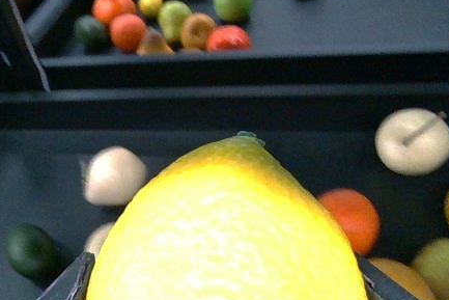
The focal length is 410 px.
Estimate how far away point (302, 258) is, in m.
0.073
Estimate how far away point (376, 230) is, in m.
0.463
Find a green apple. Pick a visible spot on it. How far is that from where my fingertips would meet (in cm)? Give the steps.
Where the fingertips would meet: pixel (215, 269), depth ≈ 10.0 cm
Green apple: pixel (231, 0), depth ≈ 98.1 cm
Ahead = object depth − fingertip depth = 98.1 − 10.0 = 88.1 cm
Right of the fingertips ≈ 10.9 cm
Down from the fingertips ≈ -44.2 cm
Distance = √(ahead² + right² + down²) = √(88.1² + 10.9² + (-44.2)²) = 99.2 cm
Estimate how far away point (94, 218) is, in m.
0.594
